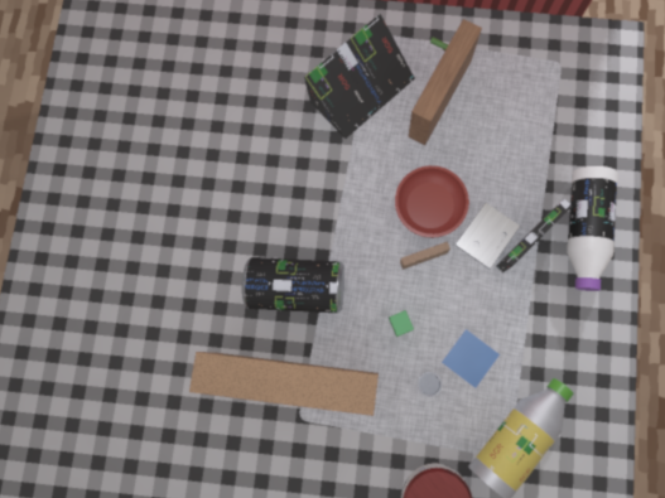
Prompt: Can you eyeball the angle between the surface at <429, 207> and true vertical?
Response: 90°

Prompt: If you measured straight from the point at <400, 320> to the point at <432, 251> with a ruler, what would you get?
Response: 9.7 cm

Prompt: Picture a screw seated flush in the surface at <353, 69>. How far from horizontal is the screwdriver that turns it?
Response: 45°

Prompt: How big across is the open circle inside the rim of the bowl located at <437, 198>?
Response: 8.9 cm

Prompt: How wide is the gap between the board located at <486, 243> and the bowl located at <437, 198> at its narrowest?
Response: 1.5 cm

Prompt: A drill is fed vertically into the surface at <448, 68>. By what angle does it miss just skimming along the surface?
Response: 89°

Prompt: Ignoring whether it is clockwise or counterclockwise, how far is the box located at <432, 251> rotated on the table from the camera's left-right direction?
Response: 19°

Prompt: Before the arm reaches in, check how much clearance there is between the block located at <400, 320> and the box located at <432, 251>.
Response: 5.6 cm

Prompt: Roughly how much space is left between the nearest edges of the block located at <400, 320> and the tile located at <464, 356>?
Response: 5.4 cm

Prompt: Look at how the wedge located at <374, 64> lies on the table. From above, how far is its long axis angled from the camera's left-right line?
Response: 42°

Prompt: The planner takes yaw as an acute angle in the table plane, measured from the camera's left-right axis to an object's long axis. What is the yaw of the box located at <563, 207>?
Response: 44°

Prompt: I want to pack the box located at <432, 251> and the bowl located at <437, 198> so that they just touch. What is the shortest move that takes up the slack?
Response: 0.9 cm

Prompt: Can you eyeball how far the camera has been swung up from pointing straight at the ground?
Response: 12°

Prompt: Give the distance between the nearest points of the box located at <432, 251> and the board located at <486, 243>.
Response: 1.3 cm

